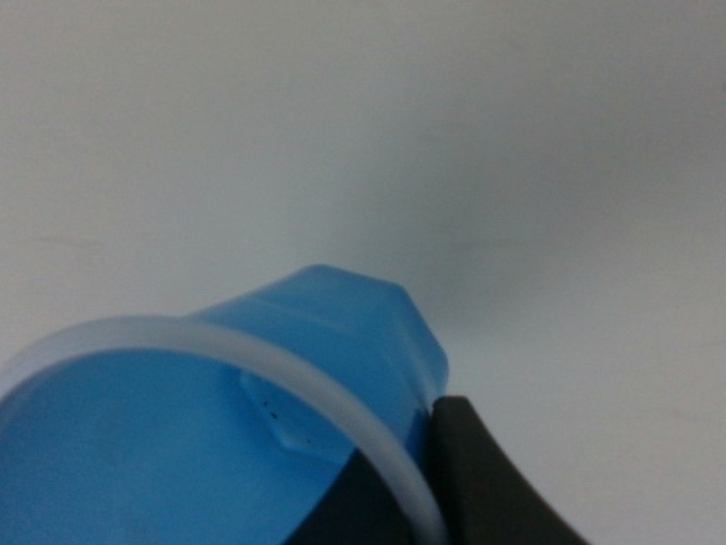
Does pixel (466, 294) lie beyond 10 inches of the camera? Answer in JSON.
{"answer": false}
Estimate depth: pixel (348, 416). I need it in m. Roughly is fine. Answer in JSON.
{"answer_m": 0.13}
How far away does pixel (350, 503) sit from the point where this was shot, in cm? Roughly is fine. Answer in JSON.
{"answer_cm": 8}
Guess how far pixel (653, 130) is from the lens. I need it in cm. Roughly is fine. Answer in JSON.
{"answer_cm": 17}
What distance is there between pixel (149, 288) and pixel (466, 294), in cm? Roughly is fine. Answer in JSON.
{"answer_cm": 9}
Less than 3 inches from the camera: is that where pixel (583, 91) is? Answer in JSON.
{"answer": false}
